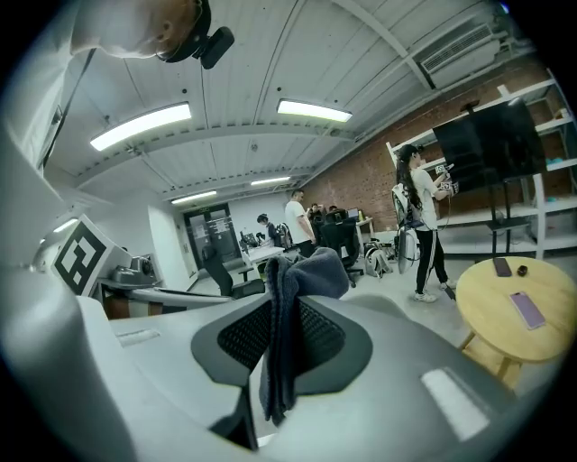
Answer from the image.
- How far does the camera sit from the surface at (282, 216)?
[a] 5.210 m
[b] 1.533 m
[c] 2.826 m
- a
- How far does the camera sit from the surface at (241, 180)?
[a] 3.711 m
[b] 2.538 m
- a
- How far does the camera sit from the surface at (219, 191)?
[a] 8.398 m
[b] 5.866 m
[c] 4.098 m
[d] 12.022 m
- c
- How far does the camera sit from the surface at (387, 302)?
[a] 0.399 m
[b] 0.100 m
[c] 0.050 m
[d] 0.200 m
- a
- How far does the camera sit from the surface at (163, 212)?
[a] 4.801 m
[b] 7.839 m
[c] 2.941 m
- c
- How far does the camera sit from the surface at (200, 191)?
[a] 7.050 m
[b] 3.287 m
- b
